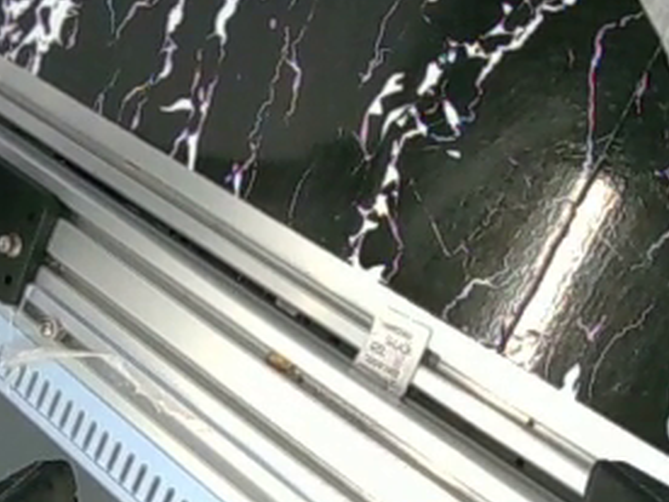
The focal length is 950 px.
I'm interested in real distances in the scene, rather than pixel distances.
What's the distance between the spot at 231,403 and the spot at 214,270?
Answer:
2.7 in.
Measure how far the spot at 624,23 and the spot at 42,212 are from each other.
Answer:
12.8 in.
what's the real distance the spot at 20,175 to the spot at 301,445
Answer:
9.4 in.
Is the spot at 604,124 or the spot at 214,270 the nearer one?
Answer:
The spot at 604,124.
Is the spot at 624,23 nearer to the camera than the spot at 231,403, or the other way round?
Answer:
The spot at 624,23.
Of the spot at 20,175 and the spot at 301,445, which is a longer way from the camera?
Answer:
The spot at 20,175.
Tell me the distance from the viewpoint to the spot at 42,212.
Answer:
21.0 in.
